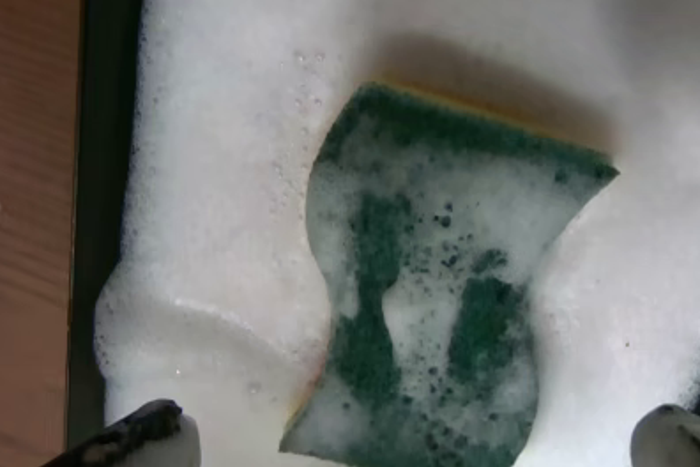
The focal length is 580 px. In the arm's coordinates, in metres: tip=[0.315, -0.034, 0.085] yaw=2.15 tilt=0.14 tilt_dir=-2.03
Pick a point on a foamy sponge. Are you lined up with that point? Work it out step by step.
Foamy sponge: at (448, 193)
Going straight down, the gripper lands at: (427, 287)
Offset right in the image ~ 0.005 m
Offset up in the image ~ 0.026 m
Image right, in the arm's axes = (cos(yaw), sin(yaw)) = (cos(2.15), sin(2.15)) = (-0.547, 0.837)
Image up, in the arm's axes = (-sin(yaw), cos(yaw)) = (-0.837, -0.547)
Move = offset right * image right + offset up * image up = 0.005 * (-0.547, 0.837) + 0.026 * (-0.837, -0.547) = (-0.024, -0.010) m
Target = tip + move = (0.315, -0.034) + (-0.024, -0.010) = (0.291, -0.044) m
Distance to move = sqrt((-0.024)**2 + (-0.010)**2) = 0.026 m
Lined up (within 0.02 m)? 0.026 >= 0.02, so no
